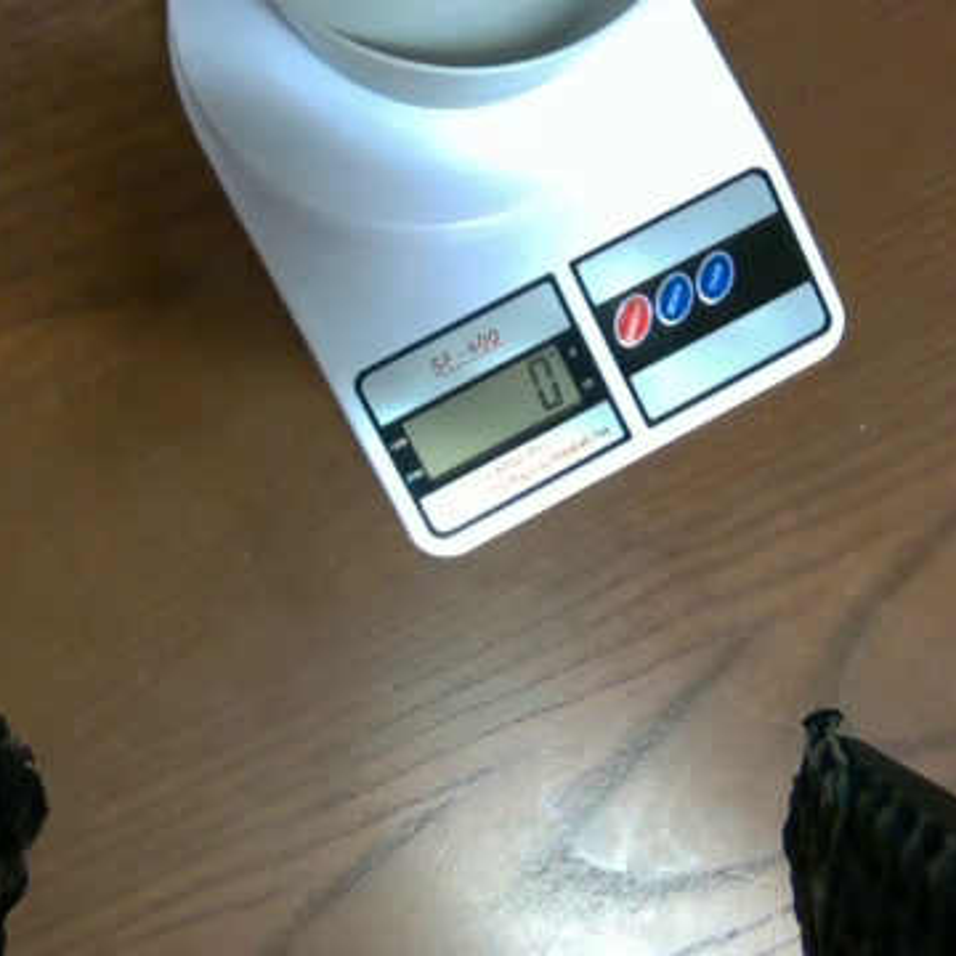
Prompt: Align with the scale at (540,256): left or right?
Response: right

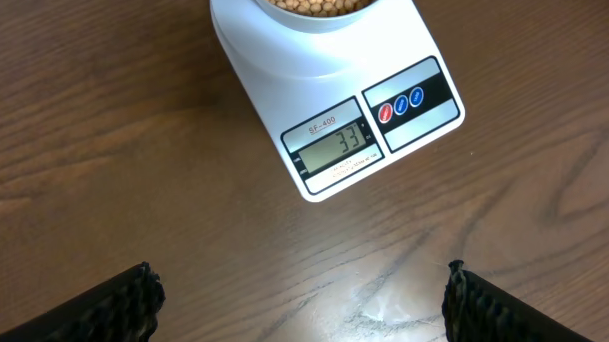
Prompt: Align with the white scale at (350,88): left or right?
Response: right

